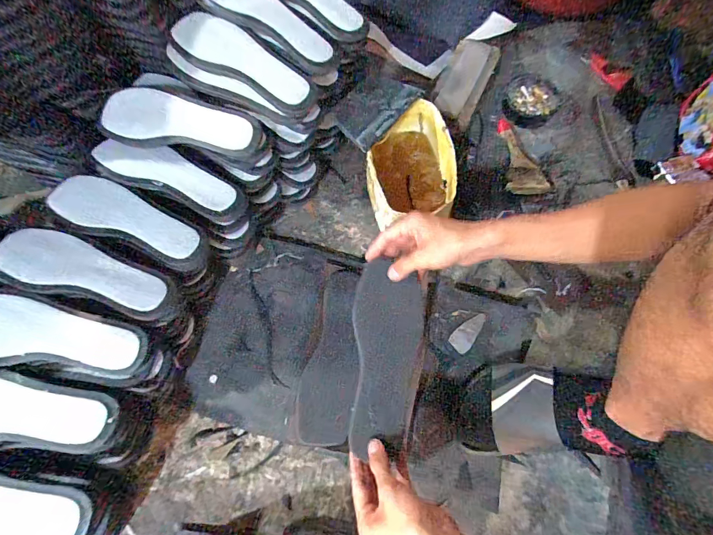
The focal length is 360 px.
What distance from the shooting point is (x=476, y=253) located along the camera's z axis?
410mm

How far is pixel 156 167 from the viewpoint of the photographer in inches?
20.25

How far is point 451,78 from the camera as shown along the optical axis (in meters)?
0.668

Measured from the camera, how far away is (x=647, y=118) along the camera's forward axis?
66.2cm

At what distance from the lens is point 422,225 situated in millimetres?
428

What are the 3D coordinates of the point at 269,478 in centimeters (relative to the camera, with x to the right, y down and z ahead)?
(-12.1, 29.2, 49.8)

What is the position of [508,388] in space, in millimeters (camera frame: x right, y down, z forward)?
(202, 161, 479)

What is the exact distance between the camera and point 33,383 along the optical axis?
0.423 metres

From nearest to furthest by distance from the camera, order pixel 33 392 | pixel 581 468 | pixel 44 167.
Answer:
1. pixel 33 392
2. pixel 581 468
3. pixel 44 167

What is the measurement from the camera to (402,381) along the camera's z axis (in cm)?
52.9

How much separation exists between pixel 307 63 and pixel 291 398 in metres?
0.484

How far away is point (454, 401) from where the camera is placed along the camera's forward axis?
1.677 ft

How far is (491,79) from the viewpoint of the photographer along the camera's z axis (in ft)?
2.201

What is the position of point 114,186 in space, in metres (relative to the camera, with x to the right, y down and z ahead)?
(-0.344, -0.116, 0.512)

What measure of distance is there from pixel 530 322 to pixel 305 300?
14.03 inches

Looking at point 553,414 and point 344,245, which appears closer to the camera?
point 553,414

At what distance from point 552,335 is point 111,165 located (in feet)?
2.302

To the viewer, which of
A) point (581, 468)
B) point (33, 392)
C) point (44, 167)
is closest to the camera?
point (33, 392)

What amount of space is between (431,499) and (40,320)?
0.541 m

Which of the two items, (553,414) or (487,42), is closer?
(553,414)

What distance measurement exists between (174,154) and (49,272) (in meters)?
0.223

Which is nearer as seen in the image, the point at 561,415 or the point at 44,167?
the point at 561,415

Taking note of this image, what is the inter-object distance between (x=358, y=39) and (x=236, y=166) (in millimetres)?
273
